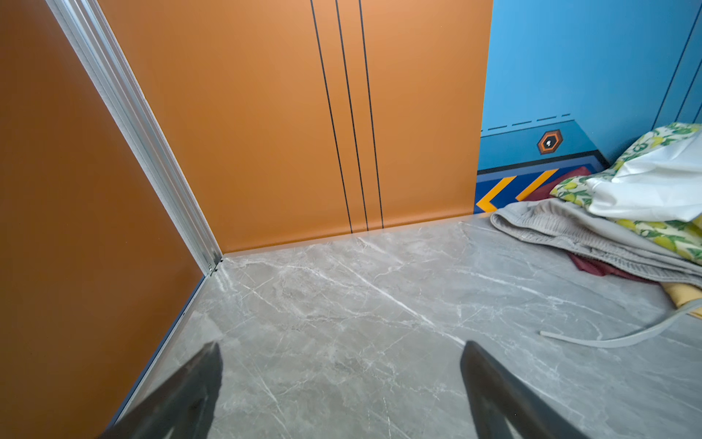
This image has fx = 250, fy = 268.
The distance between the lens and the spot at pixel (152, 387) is 33 centimeters.
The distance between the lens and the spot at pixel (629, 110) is 45 centimeters.
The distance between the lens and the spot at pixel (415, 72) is 42 centimeters.
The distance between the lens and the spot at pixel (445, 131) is 47 centimeters.
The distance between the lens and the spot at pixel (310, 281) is 44 centimeters.
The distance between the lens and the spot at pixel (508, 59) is 41 centimeters.
